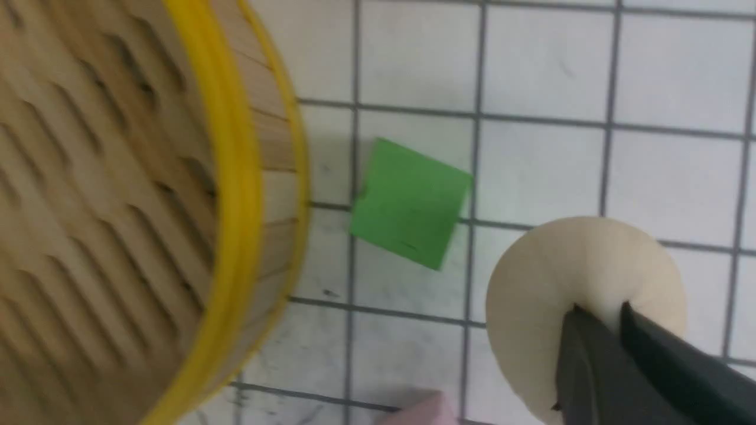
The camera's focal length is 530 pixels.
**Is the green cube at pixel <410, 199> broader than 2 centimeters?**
yep

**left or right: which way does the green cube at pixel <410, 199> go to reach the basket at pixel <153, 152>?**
left

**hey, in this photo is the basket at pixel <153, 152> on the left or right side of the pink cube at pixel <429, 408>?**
left

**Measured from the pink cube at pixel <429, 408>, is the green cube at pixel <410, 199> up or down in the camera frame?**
up

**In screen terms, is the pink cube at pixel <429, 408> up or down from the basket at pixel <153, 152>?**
down

